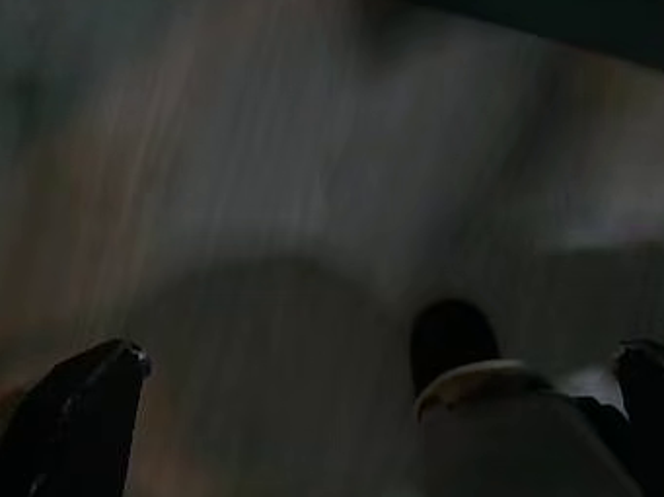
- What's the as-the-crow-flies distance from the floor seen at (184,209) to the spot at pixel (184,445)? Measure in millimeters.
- 190 millimeters
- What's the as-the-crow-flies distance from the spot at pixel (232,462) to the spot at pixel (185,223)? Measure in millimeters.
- 196 millimeters
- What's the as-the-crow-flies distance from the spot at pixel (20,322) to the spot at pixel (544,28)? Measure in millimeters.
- 467 millimeters
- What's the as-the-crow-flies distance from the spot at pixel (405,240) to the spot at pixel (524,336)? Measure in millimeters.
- 120 millimeters
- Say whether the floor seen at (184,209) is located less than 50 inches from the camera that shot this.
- Yes
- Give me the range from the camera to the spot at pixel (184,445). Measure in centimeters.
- 63.1 centimeters
